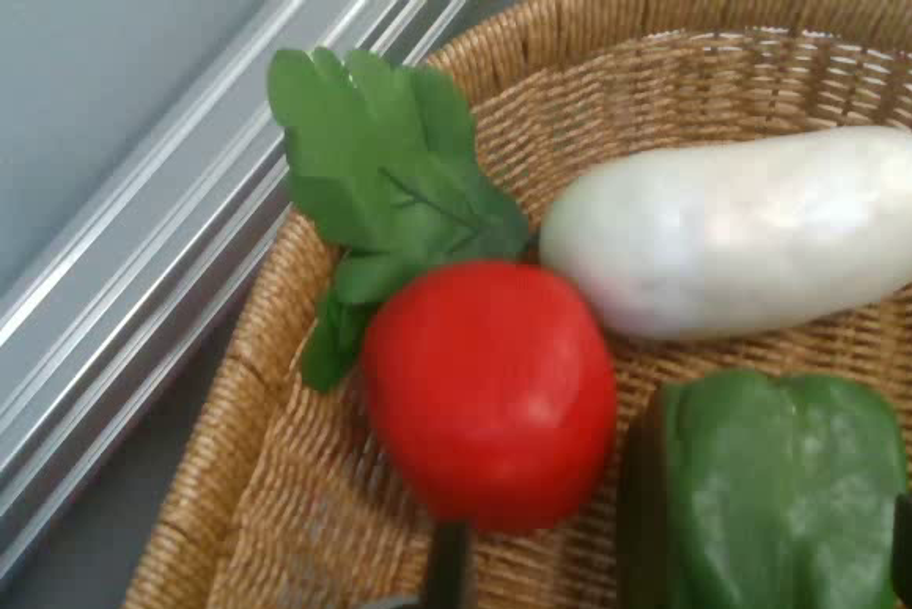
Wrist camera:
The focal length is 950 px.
Question: How wide must the gripper open to fit around the red tomato?
Answer: 6.6 cm

Question: In this picture, how far from the camera is the green pepper?
Answer: The camera is 21.8 cm from the green pepper.

Question: Tell me how far into the scene the white oblong vegetable sits, measured from the camera.
Answer: 26.3 cm from the camera.

